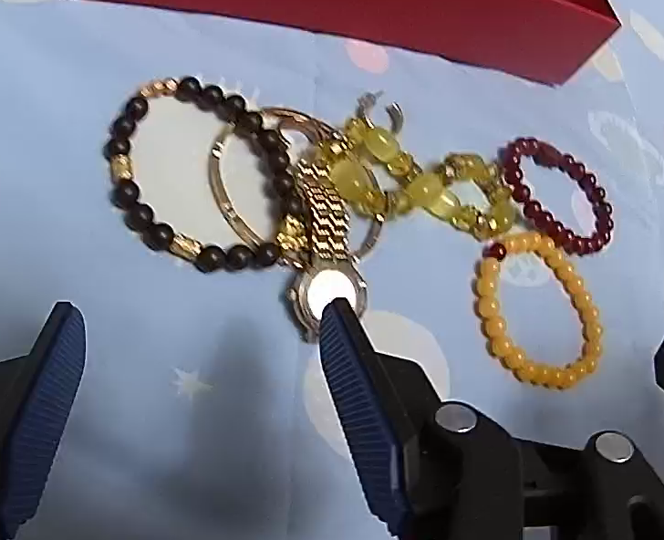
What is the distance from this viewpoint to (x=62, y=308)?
0.107m

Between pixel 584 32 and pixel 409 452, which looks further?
pixel 584 32

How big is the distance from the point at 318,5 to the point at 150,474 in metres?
0.167

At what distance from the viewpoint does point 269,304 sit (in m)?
0.163

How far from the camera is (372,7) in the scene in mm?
196

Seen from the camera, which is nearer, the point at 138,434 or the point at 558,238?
the point at 138,434

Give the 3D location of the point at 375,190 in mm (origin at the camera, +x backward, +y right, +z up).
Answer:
(-188, 15, 26)

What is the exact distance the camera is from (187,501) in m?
0.136

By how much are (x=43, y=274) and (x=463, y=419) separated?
0.370 ft

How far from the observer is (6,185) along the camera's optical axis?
5.48 inches

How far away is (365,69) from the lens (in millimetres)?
211

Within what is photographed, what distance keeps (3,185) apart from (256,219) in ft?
0.253

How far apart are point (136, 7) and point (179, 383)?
0.433ft

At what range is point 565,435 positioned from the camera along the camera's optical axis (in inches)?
7.68

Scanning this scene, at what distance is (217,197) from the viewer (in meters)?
0.167

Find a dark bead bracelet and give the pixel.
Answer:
(188, 172)

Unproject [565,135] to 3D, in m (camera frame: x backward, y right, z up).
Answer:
(-0.252, 0.116, 0.059)
